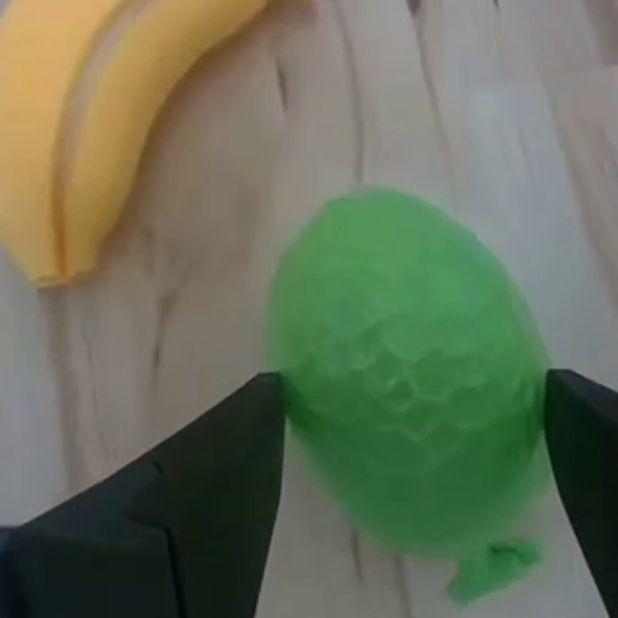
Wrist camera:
Query: Q: fingertip offset to the lime-green fruit @ (406, 352) in gripper frame? (in centimetres) Round it.
Result: Left: 0cm, up: 1cm, back: 1cm
Query: how much do i slide the jaws over and up or down so they're lined up on the banana @ (128, 2)
(in centimetres) Round it.
Result: Left: 6cm, up: 7cm
Query: How far should I advance the hand so its fingertips are level with the banana @ (128, 2)? (in centimetres) Round it.
Result: 4cm
